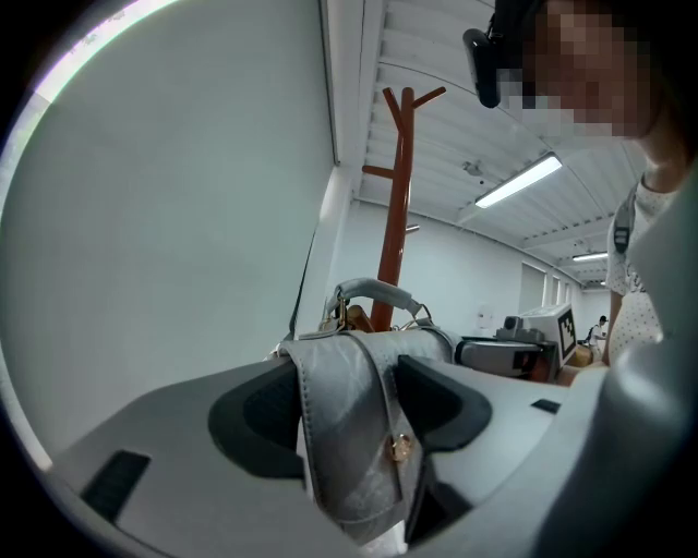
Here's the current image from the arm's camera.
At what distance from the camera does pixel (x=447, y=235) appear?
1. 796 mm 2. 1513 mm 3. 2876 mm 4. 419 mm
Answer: 3. 2876 mm
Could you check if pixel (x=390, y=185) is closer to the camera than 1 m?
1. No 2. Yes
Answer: 1. No
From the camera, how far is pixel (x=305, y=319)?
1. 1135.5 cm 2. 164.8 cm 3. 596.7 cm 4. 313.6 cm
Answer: 2. 164.8 cm
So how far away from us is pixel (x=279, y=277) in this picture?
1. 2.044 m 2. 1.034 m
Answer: 2. 1.034 m
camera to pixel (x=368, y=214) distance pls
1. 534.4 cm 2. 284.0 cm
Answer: 2. 284.0 cm
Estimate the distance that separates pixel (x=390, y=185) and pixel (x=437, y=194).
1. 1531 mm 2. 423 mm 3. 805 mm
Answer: 3. 805 mm
